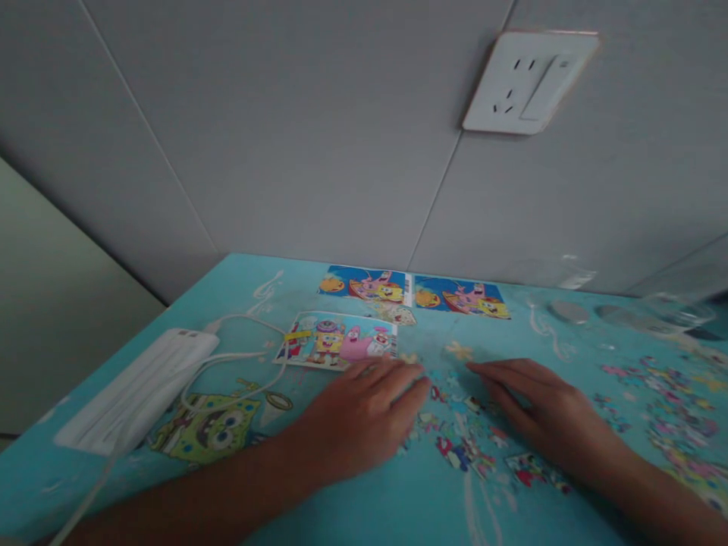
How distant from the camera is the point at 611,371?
33.5cm

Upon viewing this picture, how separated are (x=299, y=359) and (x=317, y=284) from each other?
0.177m

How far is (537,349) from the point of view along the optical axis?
351 millimetres

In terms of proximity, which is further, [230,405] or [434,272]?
[434,272]

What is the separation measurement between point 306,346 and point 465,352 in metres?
0.218

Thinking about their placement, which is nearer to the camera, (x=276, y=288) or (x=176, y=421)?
(x=176, y=421)

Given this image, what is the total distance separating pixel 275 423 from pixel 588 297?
56.5cm

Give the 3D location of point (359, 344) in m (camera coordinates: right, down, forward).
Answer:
(-0.007, 0.126, 0.312)

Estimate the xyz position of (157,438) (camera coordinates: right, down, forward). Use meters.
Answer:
(-0.203, 0.217, 0.217)

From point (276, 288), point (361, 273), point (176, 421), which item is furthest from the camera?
point (361, 273)

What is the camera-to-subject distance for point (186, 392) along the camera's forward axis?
0.248m

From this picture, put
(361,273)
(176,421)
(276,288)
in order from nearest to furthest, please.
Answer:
1. (176,421)
2. (276,288)
3. (361,273)

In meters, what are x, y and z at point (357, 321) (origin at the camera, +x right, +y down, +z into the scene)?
(-0.011, 0.094, 0.344)

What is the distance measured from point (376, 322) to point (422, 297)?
0.113 metres

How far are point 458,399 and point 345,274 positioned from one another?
0.293m

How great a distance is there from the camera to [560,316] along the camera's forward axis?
40.9 centimetres

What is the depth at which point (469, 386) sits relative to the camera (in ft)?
0.962

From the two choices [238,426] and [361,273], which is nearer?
[238,426]

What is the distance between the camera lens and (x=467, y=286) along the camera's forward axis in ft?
1.475

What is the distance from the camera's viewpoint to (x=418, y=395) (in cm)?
22.3

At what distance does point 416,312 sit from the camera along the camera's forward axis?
38.6cm

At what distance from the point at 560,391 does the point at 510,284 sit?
0.290 metres

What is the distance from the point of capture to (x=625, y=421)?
28.1 cm
